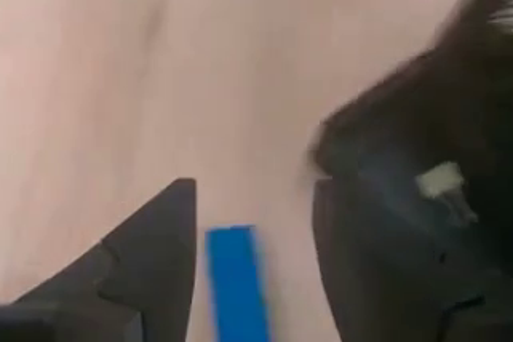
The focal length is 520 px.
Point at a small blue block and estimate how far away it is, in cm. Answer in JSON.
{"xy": [238, 291], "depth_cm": 19.7}
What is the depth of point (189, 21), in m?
0.250
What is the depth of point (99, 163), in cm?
22.8
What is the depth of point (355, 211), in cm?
9.1
